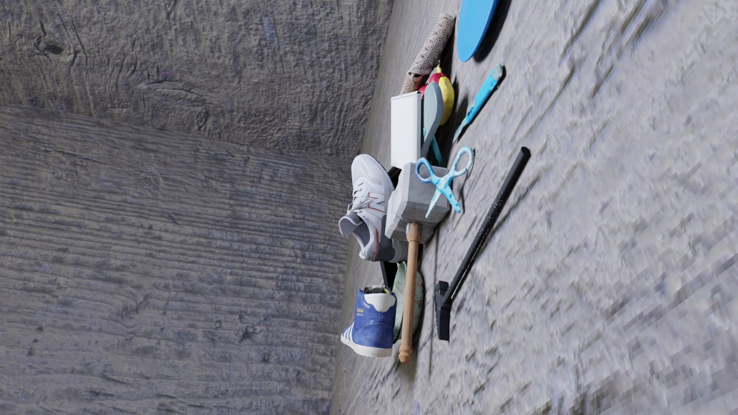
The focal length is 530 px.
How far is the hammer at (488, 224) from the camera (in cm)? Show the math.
Edges: (523, 146), (439, 339)
True size parallel to the image plane ≈ 26.8 cm
Apparent size = √((523 - 439)² + (339 - 146)²) = 210 px
Distance = focal length · true size / apparent size = 530 · 26.8 / 210 = 67.6 cm
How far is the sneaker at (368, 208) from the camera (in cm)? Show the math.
Edges: (357, 155), (382, 261)
True size parallel to the image plane ≈ 21.4 cm
Apparent size = √((382 - 357)² + (261 - 155)²) = 109 px
Distance = focal length · true size / apparent size = 530 · 21.4 / 109 = 104.1 cm
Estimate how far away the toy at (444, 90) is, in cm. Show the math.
Edges: (438, 66), (440, 125)
True size parallel to the image plane ≈ 11.2 cm
Apparent size = √((440 - 438)² + (125 - 66)²) = 59 px
Distance = focal length · true size / apparent size = 530 · 11.2 / 59 = 100.6 cm
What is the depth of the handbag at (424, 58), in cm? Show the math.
Edges: (450, 15), (403, 94)
True size parallel to the image plane ≈ 19.0 cm
Apparent size = √((450 - 403)² + (94 - 15)²) = 92 px
Distance = focal length · true size / apparent size = 530 · 19.0 / 92 = 109.5 cm
